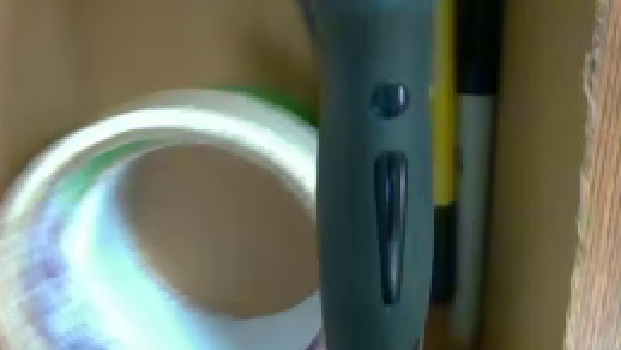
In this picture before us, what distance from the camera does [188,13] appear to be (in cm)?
24.4

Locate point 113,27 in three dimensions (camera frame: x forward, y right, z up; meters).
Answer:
(0.248, -0.060, 0.046)

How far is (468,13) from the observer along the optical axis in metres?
0.23

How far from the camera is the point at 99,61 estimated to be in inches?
9.90

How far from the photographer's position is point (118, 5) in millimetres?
245

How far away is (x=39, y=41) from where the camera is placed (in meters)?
0.25

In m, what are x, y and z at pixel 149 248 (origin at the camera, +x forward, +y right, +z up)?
(0.266, -0.053, -0.024)

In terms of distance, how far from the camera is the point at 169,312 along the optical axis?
0.851ft

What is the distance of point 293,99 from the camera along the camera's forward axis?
0.25 meters

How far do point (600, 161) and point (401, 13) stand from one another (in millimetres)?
196

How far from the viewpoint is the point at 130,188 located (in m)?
0.26

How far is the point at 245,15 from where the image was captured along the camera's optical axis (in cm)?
24.2

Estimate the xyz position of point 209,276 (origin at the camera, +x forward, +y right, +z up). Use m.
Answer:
(0.268, -0.033, -0.034)
